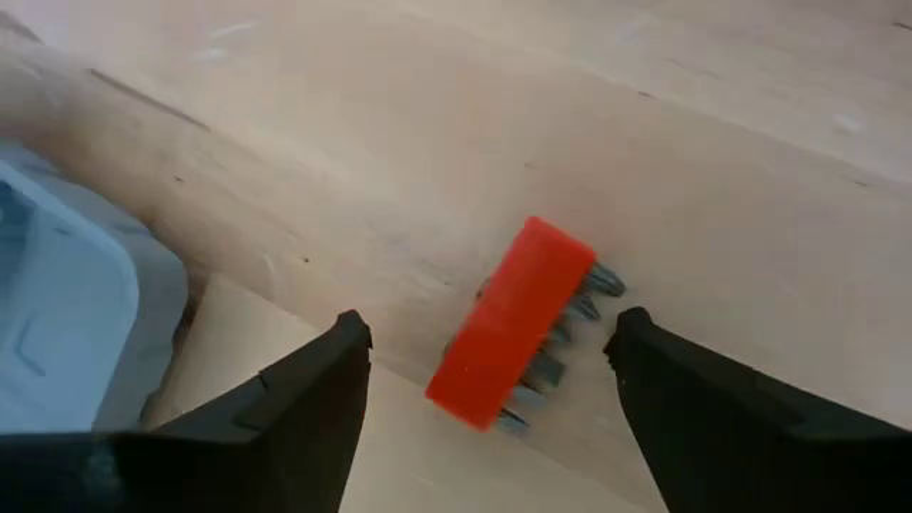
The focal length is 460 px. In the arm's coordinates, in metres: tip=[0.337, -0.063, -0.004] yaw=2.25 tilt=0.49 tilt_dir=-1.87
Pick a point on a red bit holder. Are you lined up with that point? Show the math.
Red bit holder: pixel (516, 339)
Where the gripper would land: (497, 337)
Gap right in the image ≈ 0.006 m
Gap up in the image ≈ 0.001 m
Image right, in the arm's axes = (cos(yaw), sin(yaw)) = (cos(2.25), sin(2.25)) = (-0.628, 0.778)
Image up, in the arm's axes = (-sin(yaw), cos(yaw)) = (-0.778, -0.628)
Move = gap right × image right + gap up × image up = 0.006 × (-0.628, 0.778) + 0.001 × (-0.778, -0.628) = (-0.005, 0.004) m
Target = tip + move = (0.337, -0.063) + (-0.005, 0.004) = (0.332, -0.059) m
Length of the move = √((-0.005)² + 0.004²) = 0.006 m
Lined up (within 0.02 m)? 0.006 < 0.02, so yes
